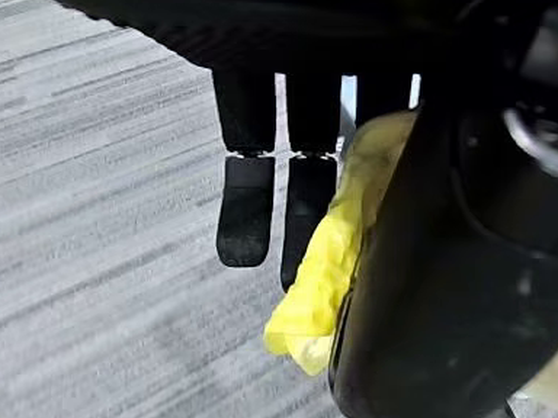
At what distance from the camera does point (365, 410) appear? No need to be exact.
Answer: approx. 3 inches
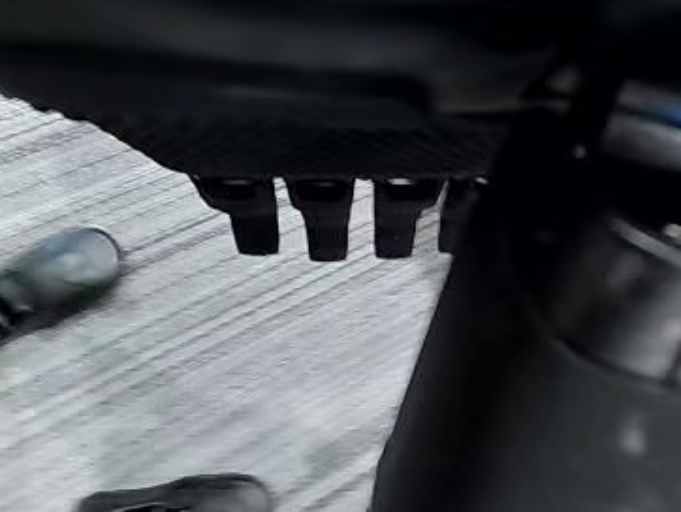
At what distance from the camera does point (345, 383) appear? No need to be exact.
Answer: approx. 25 inches
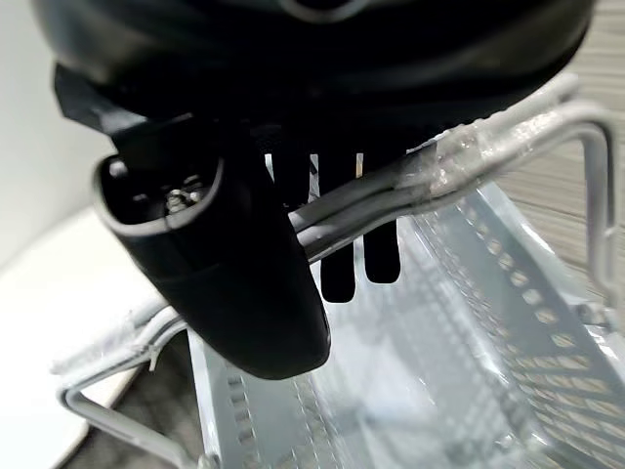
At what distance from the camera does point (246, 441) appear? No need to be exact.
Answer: approx. 9 inches
